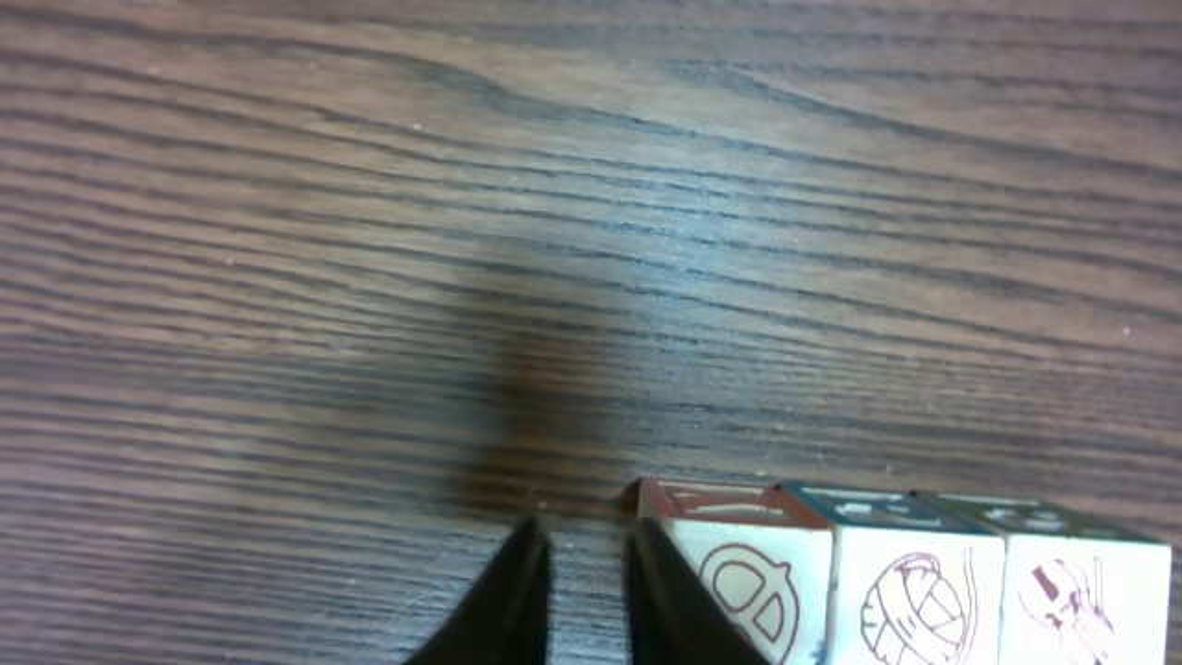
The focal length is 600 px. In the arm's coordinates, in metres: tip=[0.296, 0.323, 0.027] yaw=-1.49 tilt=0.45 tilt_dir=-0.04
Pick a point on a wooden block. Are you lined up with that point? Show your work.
Wooden block: at (1085, 601)
Spot straight below the gripper: (576, 496)
Gap right in the picture ~ 0.083 m
Gap up in the picture ~ -0.011 m
Picture right, in the arm's axes = (cos(yaw), sin(yaw)) = (cos(-1.49), sin(-1.49)) = (0.081, -0.997)
Picture up, in the arm's axes = (-sin(yaw), cos(yaw)) = (0.997, 0.081)
Move = gap right * picture right + gap up * picture up = 0.083 * (0.081, -0.997) + (-0.011) * (0.997, 0.081) = (-0.004, -0.084) m
Target = tip + move = (0.296, 0.323) + (-0.004, -0.084) = (0.292, 0.239) m
Distance to move = sqrt((-0.004)**2 + (-0.084)**2) = 0.084 m
Lined up (within 0.02 m)? 0.084 >= 0.02, so no
